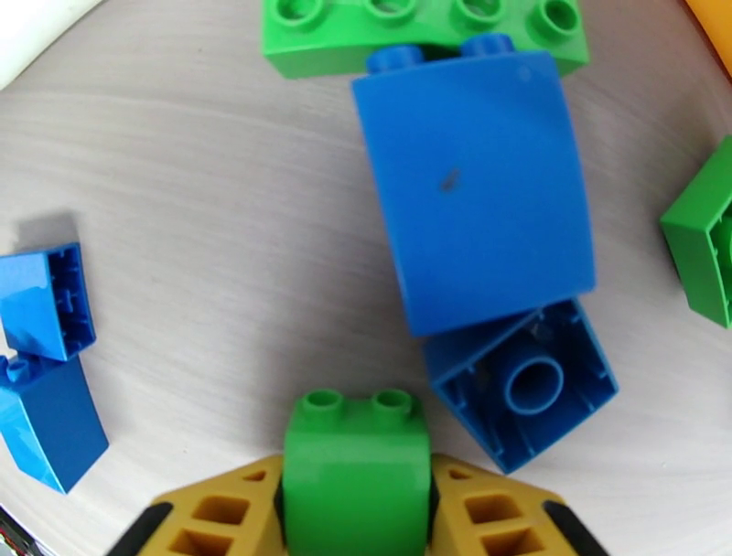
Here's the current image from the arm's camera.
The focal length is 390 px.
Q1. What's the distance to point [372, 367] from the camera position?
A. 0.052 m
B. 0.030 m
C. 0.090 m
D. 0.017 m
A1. C

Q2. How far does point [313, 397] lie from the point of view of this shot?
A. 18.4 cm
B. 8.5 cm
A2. B

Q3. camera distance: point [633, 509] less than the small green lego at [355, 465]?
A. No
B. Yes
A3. A

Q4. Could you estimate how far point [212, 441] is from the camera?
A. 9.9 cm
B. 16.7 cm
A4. A

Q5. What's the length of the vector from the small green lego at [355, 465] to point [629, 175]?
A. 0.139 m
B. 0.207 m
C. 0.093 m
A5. C

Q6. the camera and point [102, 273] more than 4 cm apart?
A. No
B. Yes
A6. B

